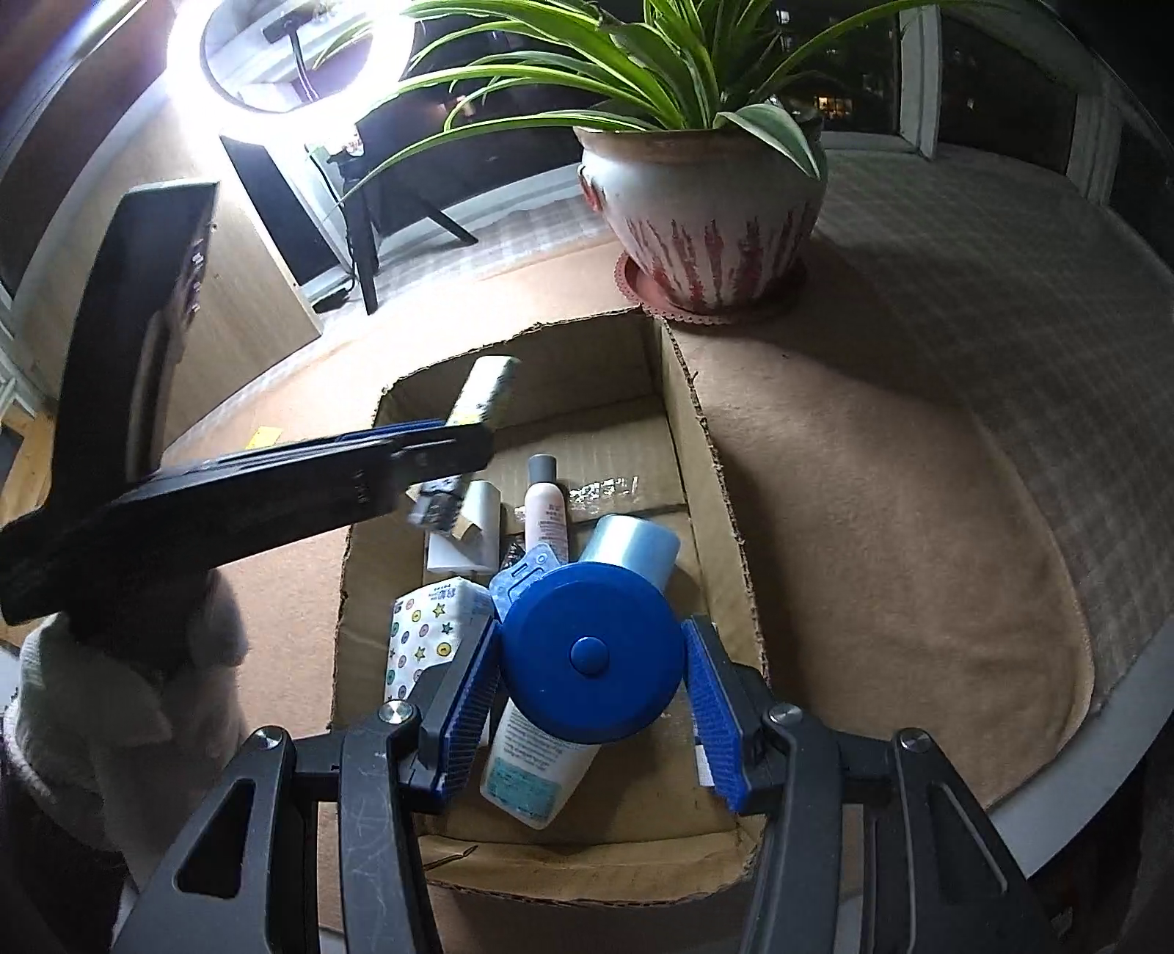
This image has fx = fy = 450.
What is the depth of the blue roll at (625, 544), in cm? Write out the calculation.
Physical size ≈ 4.0 cm
Endpoints: (593, 532), (675, 564)
Apparent size = √((675 − 593)² + (564 − 532)²) = 88 px
Depth = focal length × physical size ÷ apparent size = 450 × 4.0 ÷ 88 = 20.5 cm
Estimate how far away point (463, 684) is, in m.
0.086
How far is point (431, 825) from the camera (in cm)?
17.8
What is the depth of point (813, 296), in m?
0.288
